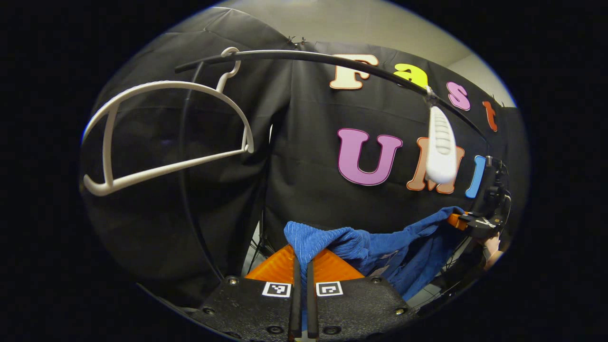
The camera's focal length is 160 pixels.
The surface at [250, 216] is at a depth of 0.76 meters.
The surface at [237, 103] is at a depth of 0.52 meters.
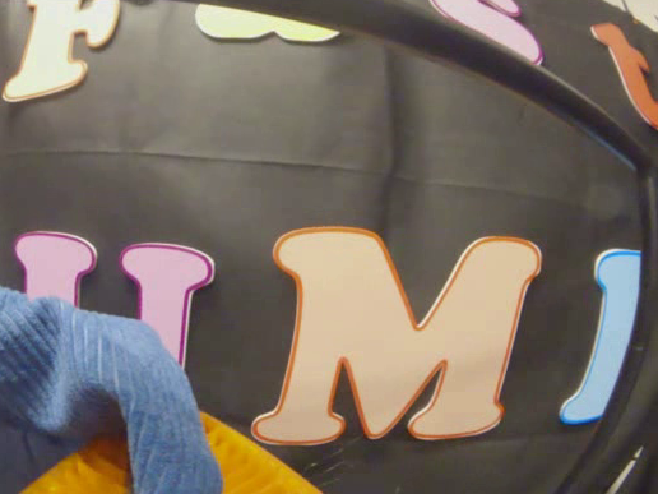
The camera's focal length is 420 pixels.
The surface at [3, 360] is at a depth of 0.09 meters.
The surface at [231, 313] is at a depth of 0.48 meters.
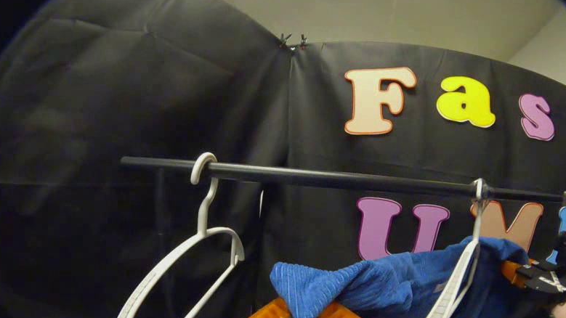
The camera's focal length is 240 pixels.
The surface at [341, 128] is at a depth of 0.84 meters.
The black rail at [340, 177] is at a depth of 0.22 meters.
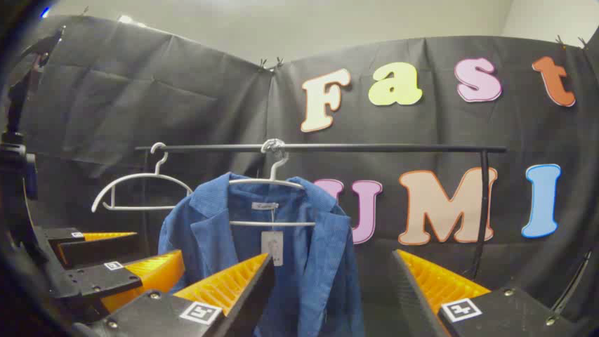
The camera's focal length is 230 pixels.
The surface at [183, 204] is at a depth of 0.38 meters.
The jacket at [296, 276] is at a depth of 0.49 meters.
